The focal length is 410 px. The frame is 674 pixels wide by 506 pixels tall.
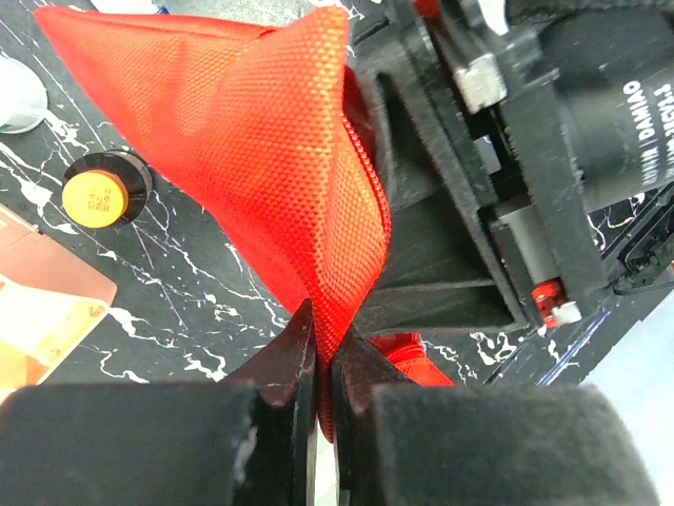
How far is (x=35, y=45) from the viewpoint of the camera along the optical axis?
26.1cm

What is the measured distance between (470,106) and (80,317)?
0.325 metres

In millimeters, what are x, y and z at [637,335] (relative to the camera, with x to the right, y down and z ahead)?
(410, 106, 543)

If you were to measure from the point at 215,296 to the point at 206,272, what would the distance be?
22 millimetres

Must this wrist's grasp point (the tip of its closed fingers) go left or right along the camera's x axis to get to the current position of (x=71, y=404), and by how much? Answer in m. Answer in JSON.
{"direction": "left", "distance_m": 0.019}

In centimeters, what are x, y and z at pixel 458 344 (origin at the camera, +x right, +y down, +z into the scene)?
(13.9, 9.5, 44.4)

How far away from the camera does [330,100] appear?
0.245ft

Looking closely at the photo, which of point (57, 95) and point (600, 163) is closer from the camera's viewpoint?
point (600, 163)

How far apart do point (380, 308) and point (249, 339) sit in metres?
0.232

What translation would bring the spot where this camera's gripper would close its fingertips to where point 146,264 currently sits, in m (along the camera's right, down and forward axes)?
(-0.140, -0.013, 0.170)

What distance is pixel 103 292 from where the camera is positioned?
0.289 m

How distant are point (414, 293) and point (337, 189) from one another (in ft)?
0.247

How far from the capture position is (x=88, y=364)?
32.6 cm

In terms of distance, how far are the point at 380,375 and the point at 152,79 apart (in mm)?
94

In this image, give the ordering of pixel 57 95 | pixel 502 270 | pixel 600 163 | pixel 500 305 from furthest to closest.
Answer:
pixel 57 95 > pixel 500 305 > pixel 502 270 > pixel 600 163

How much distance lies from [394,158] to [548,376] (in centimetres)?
50.6

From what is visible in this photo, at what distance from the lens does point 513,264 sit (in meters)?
0.112

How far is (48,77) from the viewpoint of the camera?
0.268 metres

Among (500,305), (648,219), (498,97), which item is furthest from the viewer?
(648,219)

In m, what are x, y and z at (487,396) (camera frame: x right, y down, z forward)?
(0.013, 0.011, 0.033)

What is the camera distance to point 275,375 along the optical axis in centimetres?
8.0

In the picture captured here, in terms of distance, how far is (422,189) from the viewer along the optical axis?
108 millimetres

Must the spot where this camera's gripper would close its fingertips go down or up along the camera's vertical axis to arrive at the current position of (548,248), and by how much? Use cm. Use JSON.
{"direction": "up", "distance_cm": 2.1}

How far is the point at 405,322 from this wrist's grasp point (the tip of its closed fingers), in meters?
0.034

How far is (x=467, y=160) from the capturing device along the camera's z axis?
0.313 feet

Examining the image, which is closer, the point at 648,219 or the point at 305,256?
the point at 305,256

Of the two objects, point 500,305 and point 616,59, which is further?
point 500,305
